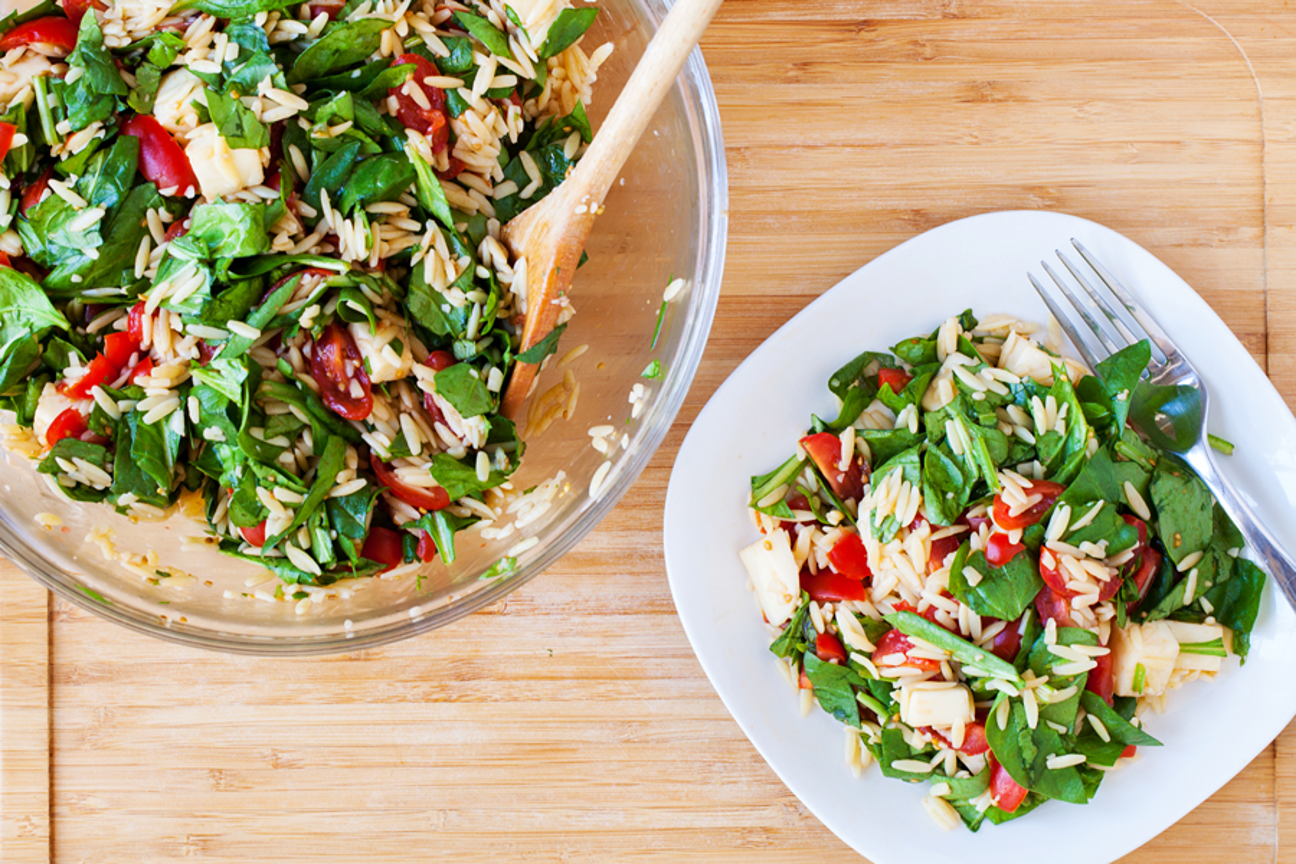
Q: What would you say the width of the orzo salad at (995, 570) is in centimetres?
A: 15.2
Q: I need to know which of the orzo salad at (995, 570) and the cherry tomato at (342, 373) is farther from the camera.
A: orzo salad
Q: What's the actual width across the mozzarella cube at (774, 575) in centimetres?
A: 1.7
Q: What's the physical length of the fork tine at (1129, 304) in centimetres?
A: 5.3
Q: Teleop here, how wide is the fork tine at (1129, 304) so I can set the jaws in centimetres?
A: 0.4
